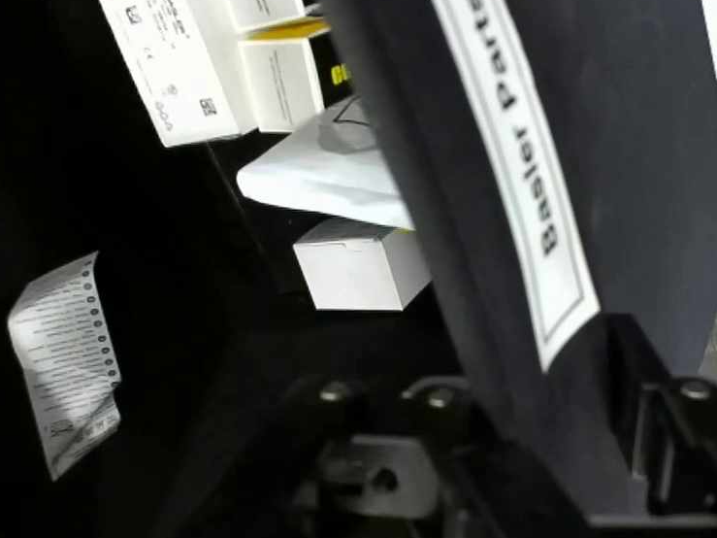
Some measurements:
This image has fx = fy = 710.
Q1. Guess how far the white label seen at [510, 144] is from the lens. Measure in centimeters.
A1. 12.5 centimeters

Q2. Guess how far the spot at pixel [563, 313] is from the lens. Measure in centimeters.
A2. 13.9 centimeters

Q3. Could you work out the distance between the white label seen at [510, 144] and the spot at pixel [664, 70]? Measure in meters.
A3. 0.107 meters

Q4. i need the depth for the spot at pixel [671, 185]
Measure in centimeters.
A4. 20.9 centimeters

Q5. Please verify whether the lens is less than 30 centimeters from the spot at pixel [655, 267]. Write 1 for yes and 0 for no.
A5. 1

